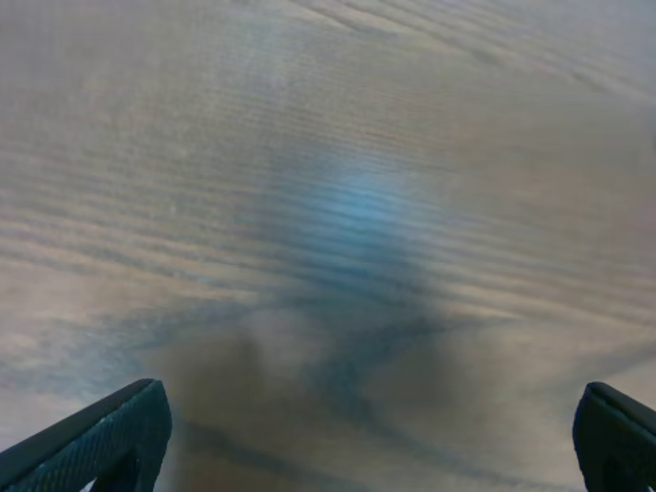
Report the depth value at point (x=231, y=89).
About 24.2 cm from the camera.
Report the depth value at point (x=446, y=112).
About 26.6 cm from the camera.
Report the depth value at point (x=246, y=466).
About 16.9 cm from the camera.
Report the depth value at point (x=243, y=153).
About 22.7 cm from the camera.
